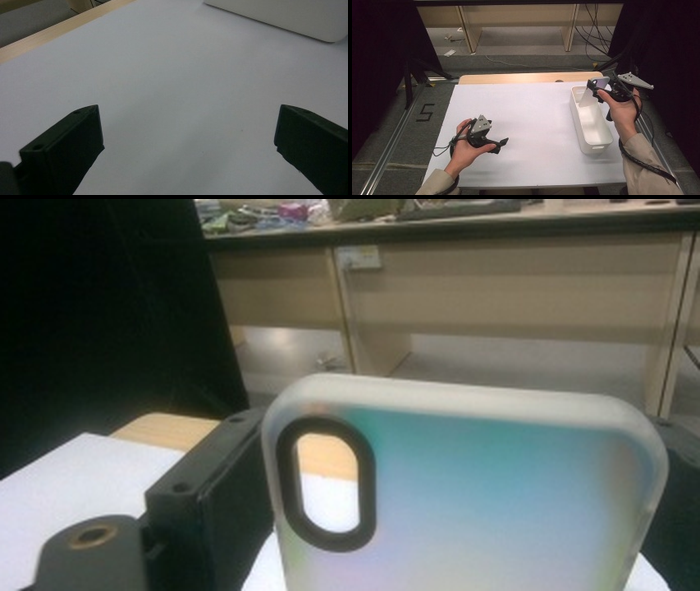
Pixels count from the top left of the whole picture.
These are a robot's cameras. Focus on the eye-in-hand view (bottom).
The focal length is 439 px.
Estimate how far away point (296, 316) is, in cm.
188.1
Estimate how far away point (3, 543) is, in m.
0.428
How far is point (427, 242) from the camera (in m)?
1.534
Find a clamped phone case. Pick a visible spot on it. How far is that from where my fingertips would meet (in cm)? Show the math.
Where the fingertips would meet: at (437, 426), depth ≈ 11.2 cm
Clamped phone case: at (469, 511), depth ≈ 7.7 cm
Forward = object depth − fingertip depth = 7.7 − 11.2 = -3.5 cm
Right of the fingertips ≈ 0.3 cm
Down from the fingertips ≈ 1.3 cm
Straight-line distance = √(forward² + right² + down²) = √((-3.5)² + 0.3² + 1.3²) = 3.7 cm
